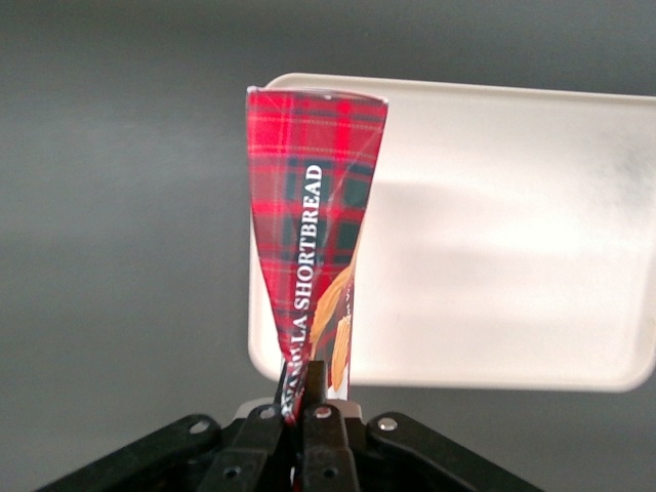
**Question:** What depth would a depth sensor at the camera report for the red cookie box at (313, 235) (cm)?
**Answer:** roughly 12.4cm

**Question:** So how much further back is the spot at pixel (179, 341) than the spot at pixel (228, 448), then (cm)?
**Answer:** roughly 26.9cm

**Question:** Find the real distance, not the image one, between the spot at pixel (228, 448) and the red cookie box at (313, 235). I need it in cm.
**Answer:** roughly 6.3cm

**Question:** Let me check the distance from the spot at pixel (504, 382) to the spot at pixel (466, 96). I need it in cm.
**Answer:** roughly 26.4cm

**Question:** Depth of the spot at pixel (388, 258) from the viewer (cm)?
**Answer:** roughly 35.4cm

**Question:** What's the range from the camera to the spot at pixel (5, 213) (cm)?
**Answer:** roughly 34.2cm

